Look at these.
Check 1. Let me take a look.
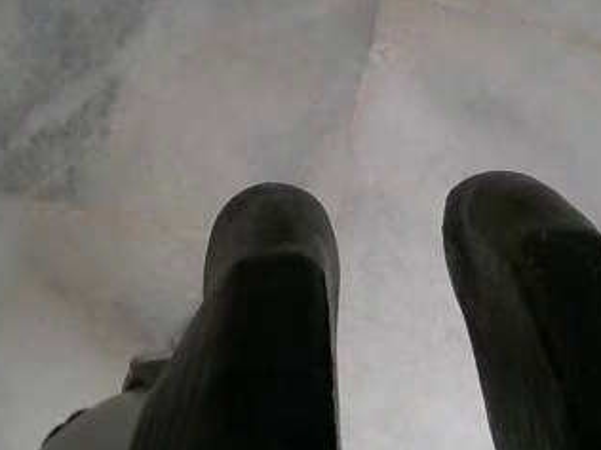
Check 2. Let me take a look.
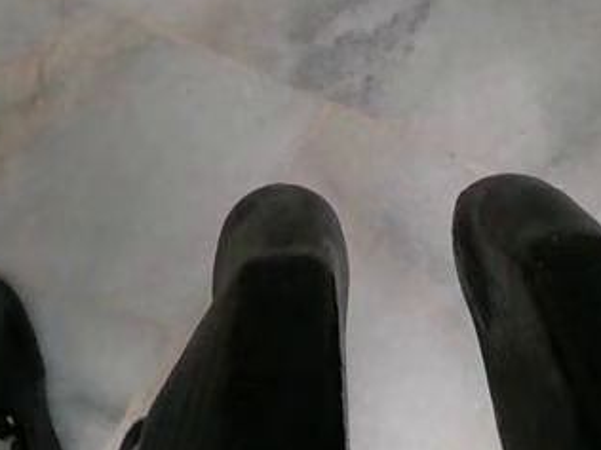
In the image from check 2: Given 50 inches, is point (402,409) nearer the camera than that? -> yes
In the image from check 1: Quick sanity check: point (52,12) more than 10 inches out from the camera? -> yes
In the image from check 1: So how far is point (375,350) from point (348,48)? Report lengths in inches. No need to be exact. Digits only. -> 10
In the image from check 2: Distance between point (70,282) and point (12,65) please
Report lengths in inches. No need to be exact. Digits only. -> 8
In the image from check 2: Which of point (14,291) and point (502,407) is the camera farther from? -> point (14,291)
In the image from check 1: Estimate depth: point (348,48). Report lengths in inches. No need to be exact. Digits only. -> 26
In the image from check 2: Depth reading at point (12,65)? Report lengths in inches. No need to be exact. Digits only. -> 25
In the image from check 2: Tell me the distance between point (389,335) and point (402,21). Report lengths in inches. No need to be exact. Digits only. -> 11
